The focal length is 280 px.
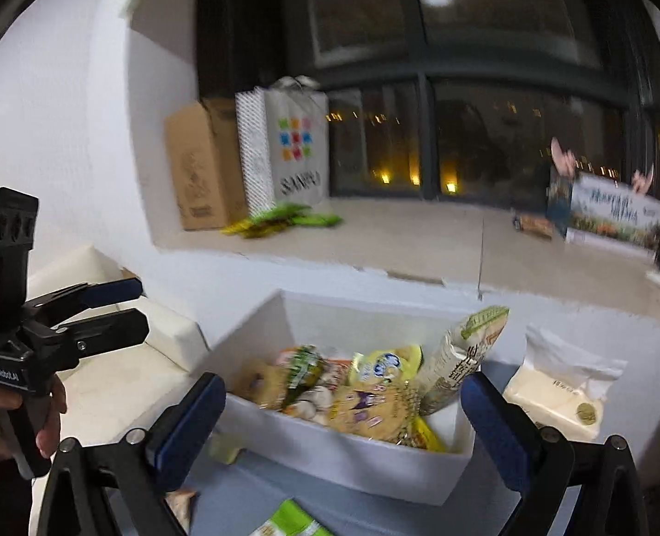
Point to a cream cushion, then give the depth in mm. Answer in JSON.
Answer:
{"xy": [115, 371], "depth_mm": 773}

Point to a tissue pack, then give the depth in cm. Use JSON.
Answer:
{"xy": [562, 398], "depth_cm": 19.9}

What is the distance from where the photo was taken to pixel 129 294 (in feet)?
0.624

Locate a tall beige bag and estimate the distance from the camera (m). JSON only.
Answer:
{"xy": [465, 358], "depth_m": 0.223}

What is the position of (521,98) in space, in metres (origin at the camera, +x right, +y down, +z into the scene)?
(0.542, -0.511, 0.573)

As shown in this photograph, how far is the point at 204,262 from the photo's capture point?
0.644 metres

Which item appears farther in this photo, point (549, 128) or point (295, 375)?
point (549, 128)

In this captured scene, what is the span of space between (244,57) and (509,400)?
4.462 ft

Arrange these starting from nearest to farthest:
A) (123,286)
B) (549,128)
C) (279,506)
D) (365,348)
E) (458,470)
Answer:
(458,470)
(123,286)
(279,506)
(365,348)
(549,128)

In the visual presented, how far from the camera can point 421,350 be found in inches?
13.86

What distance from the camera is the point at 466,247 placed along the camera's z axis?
0.476 metres

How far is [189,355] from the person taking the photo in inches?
30.88

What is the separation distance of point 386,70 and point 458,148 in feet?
1.090

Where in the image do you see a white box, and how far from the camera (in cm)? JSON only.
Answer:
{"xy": [359, 464], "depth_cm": 19.5}

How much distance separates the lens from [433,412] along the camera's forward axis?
0.300 metres

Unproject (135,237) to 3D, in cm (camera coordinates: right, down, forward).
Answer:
(-68.6, -12.2, 83.1)

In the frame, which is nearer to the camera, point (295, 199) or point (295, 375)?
point (295, 375)

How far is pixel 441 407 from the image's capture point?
29.3cm

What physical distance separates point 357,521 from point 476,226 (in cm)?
61.2

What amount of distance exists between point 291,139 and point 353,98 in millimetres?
271

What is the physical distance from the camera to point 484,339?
21.5 cm
